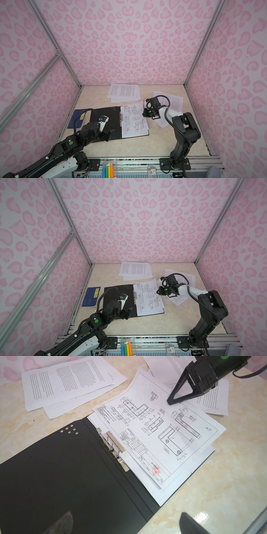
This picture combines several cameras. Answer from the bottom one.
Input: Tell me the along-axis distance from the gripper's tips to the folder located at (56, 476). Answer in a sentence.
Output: The folder located at (56, 476) lies ahead of the gripper tips, along the gripper axis, by 150 mm.
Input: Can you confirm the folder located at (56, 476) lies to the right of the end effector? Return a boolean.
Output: false
